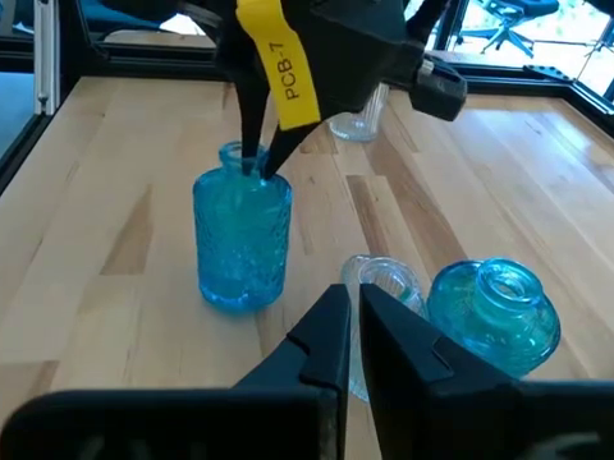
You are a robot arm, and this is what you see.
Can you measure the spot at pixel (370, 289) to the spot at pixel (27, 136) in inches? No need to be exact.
19 inches.

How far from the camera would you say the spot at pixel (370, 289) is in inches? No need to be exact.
4 inches.

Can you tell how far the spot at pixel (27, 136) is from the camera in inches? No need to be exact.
17 inches.

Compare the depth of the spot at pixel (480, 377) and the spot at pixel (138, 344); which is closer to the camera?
The spot at pixel (480, 377).

